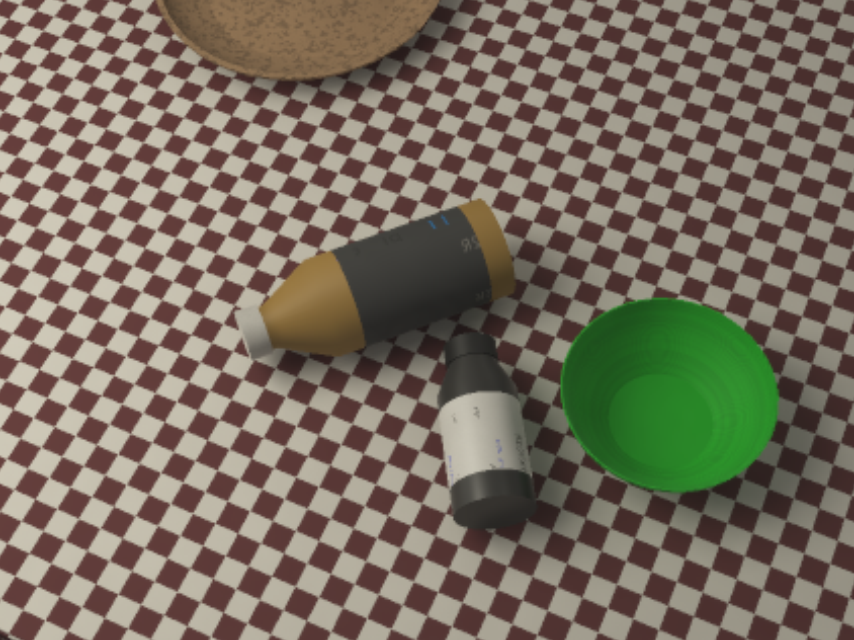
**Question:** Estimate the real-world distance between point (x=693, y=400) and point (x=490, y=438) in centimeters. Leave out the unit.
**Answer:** 13.1

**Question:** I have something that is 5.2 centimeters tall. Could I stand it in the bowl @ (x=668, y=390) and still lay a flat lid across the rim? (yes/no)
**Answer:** No.

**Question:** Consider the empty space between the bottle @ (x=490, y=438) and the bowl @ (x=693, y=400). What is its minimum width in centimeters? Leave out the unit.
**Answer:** 2.4

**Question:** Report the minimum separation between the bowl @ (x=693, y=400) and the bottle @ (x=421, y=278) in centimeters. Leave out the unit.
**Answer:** 5.1

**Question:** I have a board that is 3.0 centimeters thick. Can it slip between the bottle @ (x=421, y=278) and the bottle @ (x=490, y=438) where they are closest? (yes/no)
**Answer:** No.

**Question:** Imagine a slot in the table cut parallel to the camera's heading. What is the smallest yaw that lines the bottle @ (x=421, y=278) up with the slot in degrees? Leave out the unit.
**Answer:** 70

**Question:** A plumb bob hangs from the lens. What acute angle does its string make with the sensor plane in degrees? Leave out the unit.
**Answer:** 60

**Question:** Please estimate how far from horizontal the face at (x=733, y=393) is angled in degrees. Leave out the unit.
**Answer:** 44

